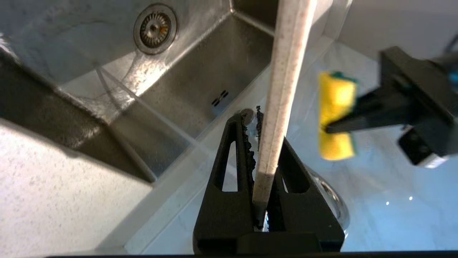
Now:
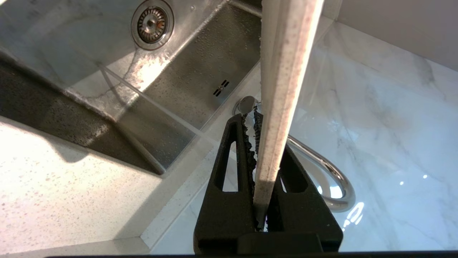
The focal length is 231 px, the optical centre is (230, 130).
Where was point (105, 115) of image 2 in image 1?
[98, 117]
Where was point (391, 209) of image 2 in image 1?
[383, 232]
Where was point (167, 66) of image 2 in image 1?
[167, 71]
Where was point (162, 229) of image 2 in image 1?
[147, 240]
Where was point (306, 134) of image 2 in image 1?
[299, 150]
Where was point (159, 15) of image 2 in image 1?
[163, 21]
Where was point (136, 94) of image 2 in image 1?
[133, 98]
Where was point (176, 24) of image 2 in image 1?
[179, 30]
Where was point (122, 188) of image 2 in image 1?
[110, 195]
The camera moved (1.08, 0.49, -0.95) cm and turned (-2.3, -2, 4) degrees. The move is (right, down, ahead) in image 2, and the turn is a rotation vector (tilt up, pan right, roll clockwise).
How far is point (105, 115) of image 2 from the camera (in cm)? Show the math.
Match in image 1: (98, 117)
Lens distortion: small
With the camera's turn undone = (98, 117) rotated by (2.3, 2, -4) degrees = (107, 117)
Shift in x = 107 − 105 = 2 px, too small to triangulate
Estimated depth ≈ 53.0 cm
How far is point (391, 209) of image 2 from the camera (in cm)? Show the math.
Match in image 1: (383, 232)
Lens distortion: small
With the camera's turn undone = (383, 232) rotated by (2.3, 2, -4) degrees = (399, 212)
Shift in x = 399 − 391 = 8 px, too small to triangulate
Estimated depth ≈ 56.5 cm
